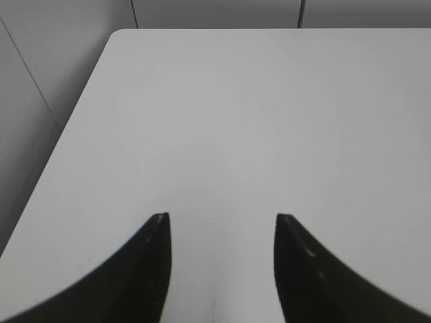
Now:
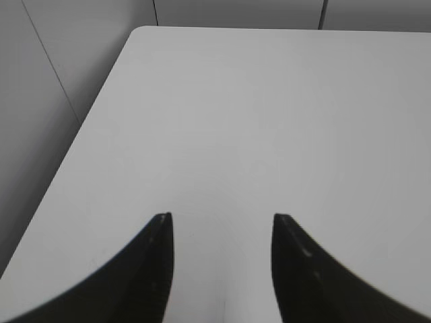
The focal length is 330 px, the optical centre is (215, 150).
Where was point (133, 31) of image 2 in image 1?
[112, 34]
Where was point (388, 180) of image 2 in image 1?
[372, 173]
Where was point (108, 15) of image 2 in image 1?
[85, 19]
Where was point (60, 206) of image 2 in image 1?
[43, 215]
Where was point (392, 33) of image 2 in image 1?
[369, 30]
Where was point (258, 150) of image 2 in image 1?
[244, 149]
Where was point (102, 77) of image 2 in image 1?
[81, 82]
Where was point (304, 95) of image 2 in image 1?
[287, 93]
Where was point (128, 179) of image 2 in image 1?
[113, 184]
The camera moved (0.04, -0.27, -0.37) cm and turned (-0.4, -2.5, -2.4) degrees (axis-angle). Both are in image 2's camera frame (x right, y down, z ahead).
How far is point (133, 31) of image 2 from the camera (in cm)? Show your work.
In image 1: (112, 34)
Lens distortion: small
With the camera's turn undone = (112, 34) rotated by (0.4, 2.5, 2.4) degrees = (132, 29)
Shift in y = 29 - 31 = -2 px, too small to triangulate
Depth ≈ 67.8 cm
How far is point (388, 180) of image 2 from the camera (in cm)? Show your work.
In image 1: (372, 173)
Lens distortion: small
With the camera's turn undone = (372, 173) rotated by (0.4, 2.5, 2.4) degrees = (389, 178)
Shift in y = 178 - 180 = -2 px, too small to triangulate
Depth ≈ 40.7 cm
